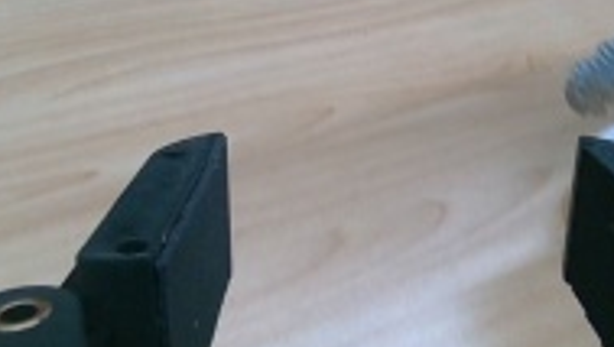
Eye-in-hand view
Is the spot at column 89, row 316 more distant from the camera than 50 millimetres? Yes
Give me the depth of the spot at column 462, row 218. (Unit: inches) Approximately 10.3 inches
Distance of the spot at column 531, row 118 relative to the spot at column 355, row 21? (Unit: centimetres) Approximately 9.8 centimetres
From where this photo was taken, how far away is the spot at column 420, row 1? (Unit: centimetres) Approximately 35.8 centimetres
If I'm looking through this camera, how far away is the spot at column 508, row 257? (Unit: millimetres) Approximately 251 millimetres
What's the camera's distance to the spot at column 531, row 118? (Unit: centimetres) Approximately 30.2 centimetres
